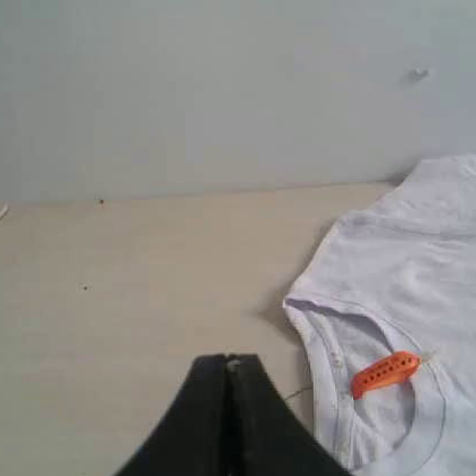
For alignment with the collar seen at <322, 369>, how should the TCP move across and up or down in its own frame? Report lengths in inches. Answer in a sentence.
You'd move 2.9 inches to the right and 6.1 inches down.

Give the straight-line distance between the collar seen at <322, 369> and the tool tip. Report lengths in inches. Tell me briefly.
Close to 12.0 inches.

